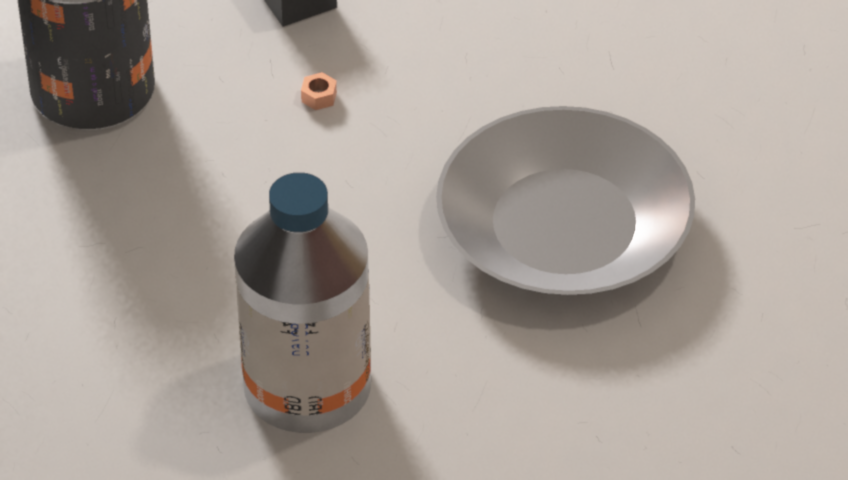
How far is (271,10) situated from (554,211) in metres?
0.24

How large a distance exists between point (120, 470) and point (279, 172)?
0.23 m

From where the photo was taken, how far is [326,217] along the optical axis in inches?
62.10

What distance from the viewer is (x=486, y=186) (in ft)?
5.80

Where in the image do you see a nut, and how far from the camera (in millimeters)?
[317,85], 1832 millimeters

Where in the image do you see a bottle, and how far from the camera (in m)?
(303,310), 1.585 m

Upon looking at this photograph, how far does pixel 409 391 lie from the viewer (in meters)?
1.68

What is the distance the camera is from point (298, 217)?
5.127 feet

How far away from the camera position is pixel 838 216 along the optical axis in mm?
1765

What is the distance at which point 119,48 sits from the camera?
1.77 meters

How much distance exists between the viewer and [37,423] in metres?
1.66

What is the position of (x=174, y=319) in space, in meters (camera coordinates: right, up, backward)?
(-0.138, -0.044, -1.713)

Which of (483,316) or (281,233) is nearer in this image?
(281,233)

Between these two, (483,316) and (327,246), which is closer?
(327,246)

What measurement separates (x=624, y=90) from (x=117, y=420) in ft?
1.24

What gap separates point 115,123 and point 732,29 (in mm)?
376

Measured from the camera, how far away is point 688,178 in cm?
175.3

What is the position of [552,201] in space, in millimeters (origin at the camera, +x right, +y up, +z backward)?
(73, 22, -1768)
